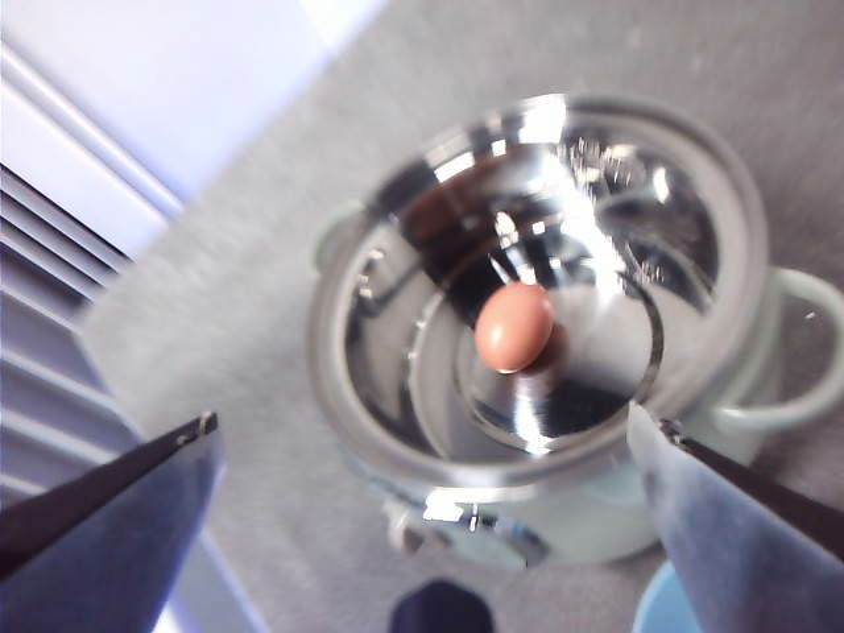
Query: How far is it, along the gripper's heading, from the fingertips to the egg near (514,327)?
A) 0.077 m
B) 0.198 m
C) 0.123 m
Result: B
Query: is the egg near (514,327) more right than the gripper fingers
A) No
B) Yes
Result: B
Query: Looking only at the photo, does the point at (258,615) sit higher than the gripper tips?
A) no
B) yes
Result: A
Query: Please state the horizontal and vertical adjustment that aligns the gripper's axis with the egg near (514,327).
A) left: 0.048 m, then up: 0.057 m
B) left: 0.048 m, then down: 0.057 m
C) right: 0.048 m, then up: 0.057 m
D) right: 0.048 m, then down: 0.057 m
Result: D
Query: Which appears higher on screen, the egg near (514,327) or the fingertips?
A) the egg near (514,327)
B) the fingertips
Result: A
